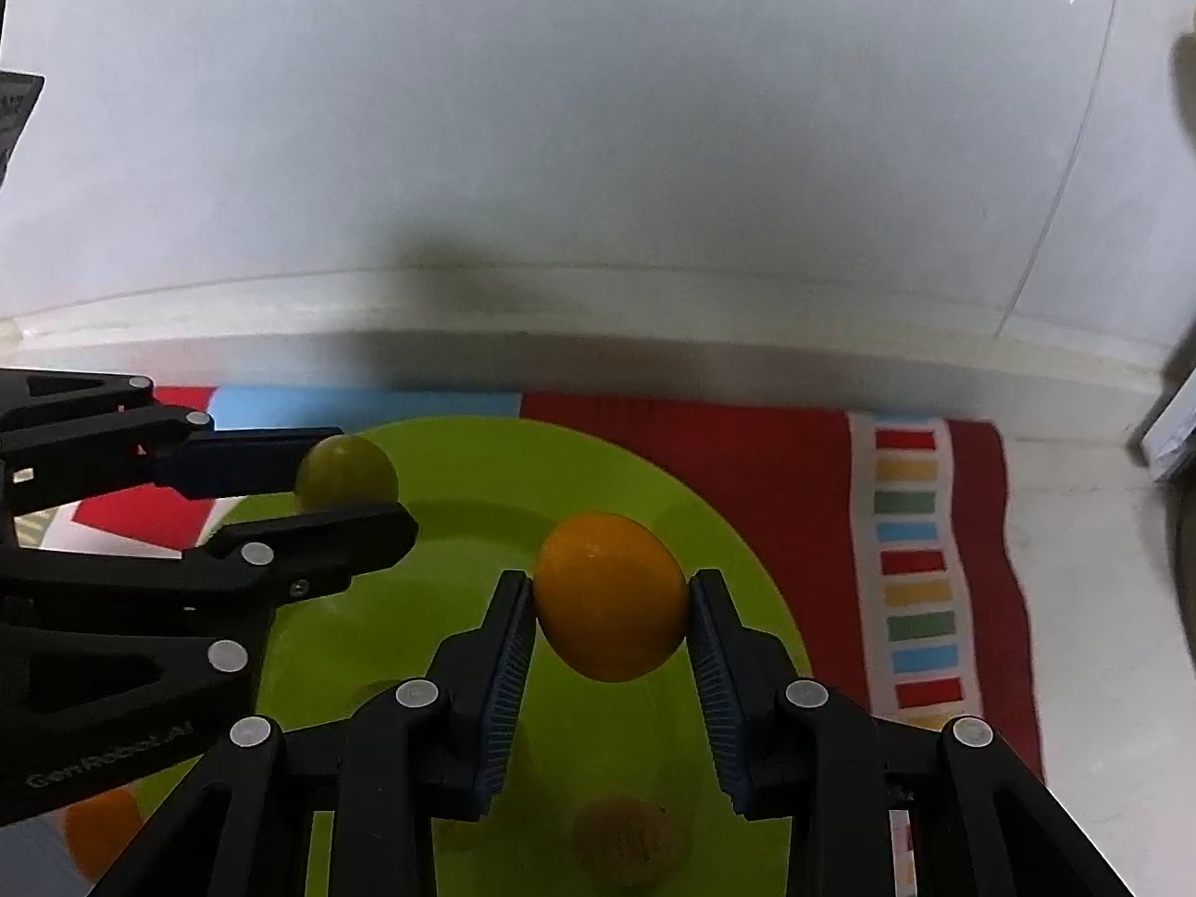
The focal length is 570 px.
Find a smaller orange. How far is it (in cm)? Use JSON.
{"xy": [609, 587], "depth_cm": 10.5}
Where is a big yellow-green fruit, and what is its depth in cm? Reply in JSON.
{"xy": [342, 469], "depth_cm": 13.6}
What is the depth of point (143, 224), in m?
0.184
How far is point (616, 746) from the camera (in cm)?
14.6
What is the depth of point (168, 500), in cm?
20.3
